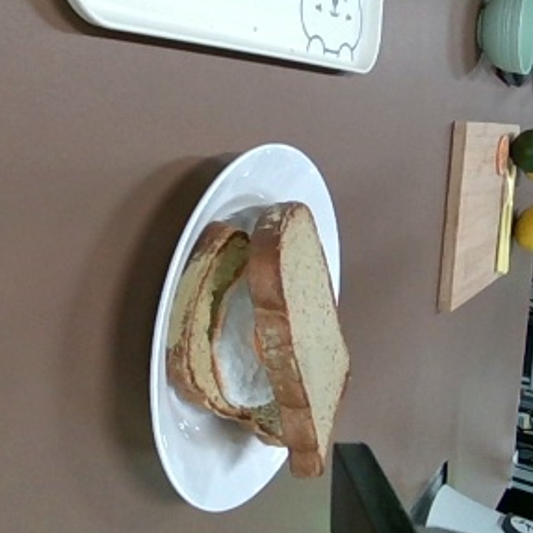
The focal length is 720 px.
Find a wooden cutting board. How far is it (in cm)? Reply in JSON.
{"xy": [472, 188], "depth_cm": 91.3}
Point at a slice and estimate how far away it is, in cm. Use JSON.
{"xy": [299, 337], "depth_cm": 40.3}
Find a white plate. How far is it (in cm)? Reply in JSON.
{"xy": [218, 467], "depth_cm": 43.4}
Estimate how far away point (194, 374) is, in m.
0.401
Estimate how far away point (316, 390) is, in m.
0.419
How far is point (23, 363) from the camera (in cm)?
32.4
